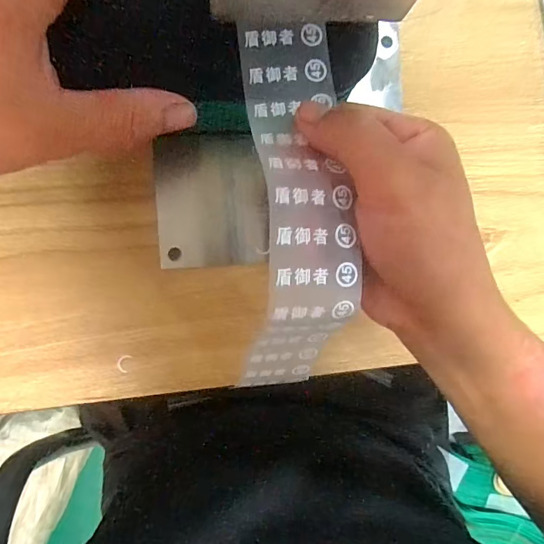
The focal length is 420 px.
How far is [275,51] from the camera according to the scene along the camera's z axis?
192mm

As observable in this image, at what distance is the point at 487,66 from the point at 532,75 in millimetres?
29

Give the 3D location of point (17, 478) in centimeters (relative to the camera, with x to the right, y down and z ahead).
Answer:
(-20.9, 17.0, 34.5)

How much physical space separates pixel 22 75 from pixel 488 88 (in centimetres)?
24.8

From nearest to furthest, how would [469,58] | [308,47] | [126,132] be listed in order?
[126,132] < [308,47] < [469,58]

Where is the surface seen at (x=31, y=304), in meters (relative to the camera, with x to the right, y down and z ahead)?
(-0.128, 0.017, 0.224)

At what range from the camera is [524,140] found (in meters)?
0.259

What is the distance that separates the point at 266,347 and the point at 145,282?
7.8 cm

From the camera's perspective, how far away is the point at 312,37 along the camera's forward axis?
0.637 feet

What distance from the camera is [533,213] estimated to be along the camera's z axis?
260 millimetres

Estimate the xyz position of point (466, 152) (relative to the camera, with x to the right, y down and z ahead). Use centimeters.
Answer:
(11.8, -7.2, 25.5)

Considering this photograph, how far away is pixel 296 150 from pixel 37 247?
148 millimetres

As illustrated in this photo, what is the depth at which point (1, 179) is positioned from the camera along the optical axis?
222mm

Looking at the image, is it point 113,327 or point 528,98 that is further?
point 528,98

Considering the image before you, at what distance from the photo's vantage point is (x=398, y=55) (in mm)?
249

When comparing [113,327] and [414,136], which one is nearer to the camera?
[414,136]

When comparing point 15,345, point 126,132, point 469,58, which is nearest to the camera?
point 126,132

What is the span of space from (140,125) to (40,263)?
0.334 feet

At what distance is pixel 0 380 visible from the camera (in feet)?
0.727

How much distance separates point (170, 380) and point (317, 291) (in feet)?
0.353

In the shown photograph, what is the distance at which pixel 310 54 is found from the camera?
0.194 m

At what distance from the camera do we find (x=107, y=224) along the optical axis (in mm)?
229

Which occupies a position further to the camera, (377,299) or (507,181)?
(507,181)
